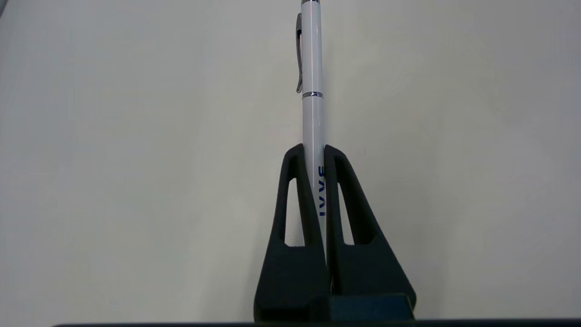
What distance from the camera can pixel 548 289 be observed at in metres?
0.167

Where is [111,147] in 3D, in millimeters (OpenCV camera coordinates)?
(-126, -14, 200)

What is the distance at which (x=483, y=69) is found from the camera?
7.62 inches

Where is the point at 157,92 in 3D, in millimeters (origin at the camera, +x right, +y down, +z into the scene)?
(-97, -53, 205)

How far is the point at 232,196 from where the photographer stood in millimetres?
189

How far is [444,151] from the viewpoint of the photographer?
18.5 centimetres

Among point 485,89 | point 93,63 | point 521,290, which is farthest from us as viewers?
point 93,63

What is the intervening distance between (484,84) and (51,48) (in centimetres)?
31.1

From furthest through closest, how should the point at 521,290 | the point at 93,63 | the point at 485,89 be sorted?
1. the point at 93,63
2. the point at 485,89
3. the point at 521,290

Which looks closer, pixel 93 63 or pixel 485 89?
pixel 485 89

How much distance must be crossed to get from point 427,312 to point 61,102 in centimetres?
28.2

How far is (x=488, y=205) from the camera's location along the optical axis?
178mm

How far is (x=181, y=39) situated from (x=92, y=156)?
4.07 inches

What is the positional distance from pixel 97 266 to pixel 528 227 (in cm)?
26.9

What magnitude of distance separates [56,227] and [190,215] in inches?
3.61

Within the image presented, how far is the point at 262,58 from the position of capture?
205 millimetres

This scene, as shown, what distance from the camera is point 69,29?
220mm

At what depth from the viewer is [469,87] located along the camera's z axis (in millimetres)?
192

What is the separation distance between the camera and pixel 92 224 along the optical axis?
191mm

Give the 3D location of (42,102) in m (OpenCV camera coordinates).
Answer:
(-0.183, -0.047, 0.210)

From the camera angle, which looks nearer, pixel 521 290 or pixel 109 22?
pixel 521 290

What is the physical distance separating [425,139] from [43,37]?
28.8 cm
